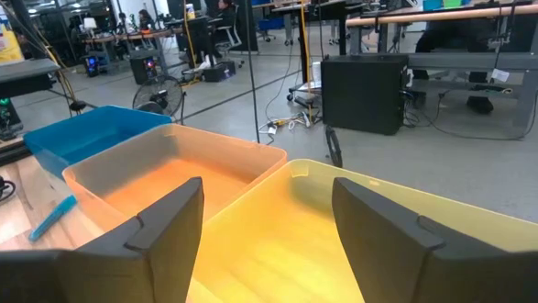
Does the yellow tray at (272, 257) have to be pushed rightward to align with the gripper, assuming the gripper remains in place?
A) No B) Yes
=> A
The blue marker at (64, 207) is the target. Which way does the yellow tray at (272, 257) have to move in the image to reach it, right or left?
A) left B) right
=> A
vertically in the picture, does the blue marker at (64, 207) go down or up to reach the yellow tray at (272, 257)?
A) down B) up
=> A
